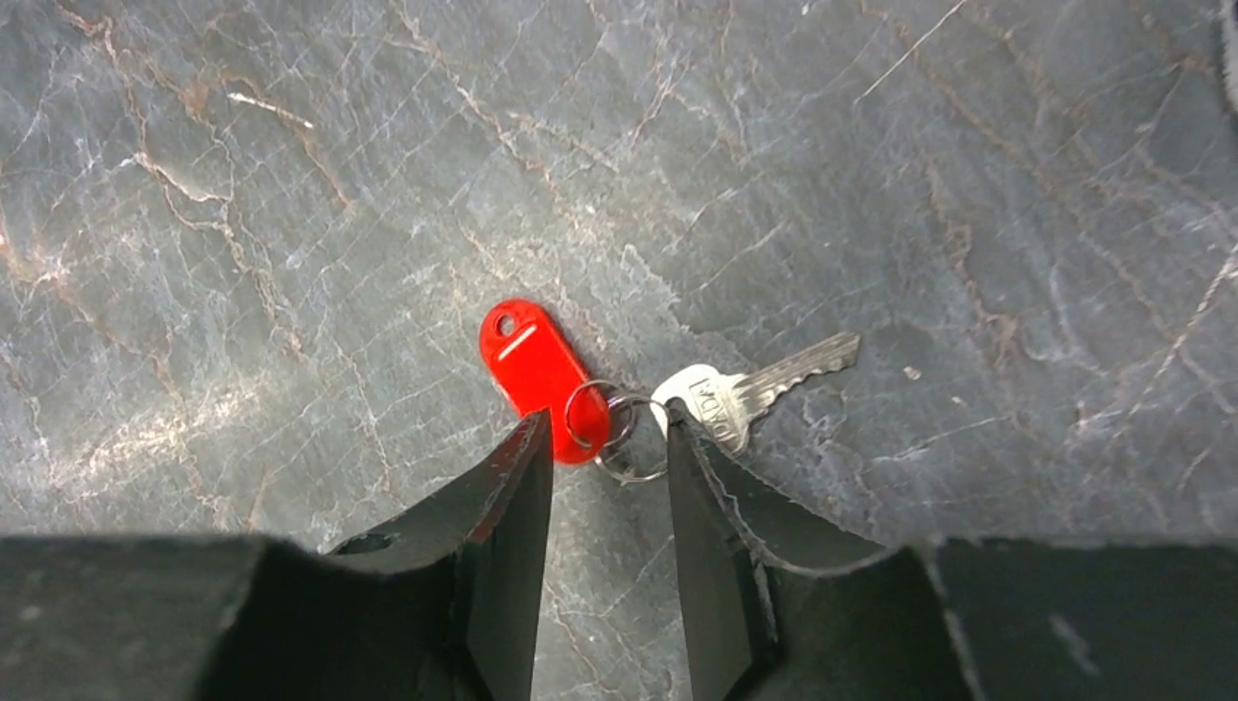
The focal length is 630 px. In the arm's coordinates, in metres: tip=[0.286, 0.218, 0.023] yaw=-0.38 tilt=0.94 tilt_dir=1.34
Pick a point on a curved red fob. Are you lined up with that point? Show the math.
Curved red fob: at (530, 361)
Going straight down, the gripper lands at: (622, 418)
Offset right in the picture ≈ -0.024 m
Offset up in the picture ≈ 0.015 m
Picture right, in the arm's axes = (cos(yaw), sin(yaw)) = (cos(-0.38), sin(-0.38)) = (0.929, -0.371)
Picture up, in the arm's axes = (-sin(yaw), cos(yaw)) = (0.371, 0.929)
Move = offset right × picture right + offset up × picture up = -0.024 × (0.929, -0.371) + 0.015 × (0.371, 0.929) = (-0.017, 0.023) m
Target = tip + move = (0.286, 0.218) + (-0.017, 0.023) = (0.269, 0.241) m
Distance to move = √((-0.017)² + 0.023²) = 0.029 m
Lined up (within 0.02 m)? 0.029 ≥ 0.02, so no
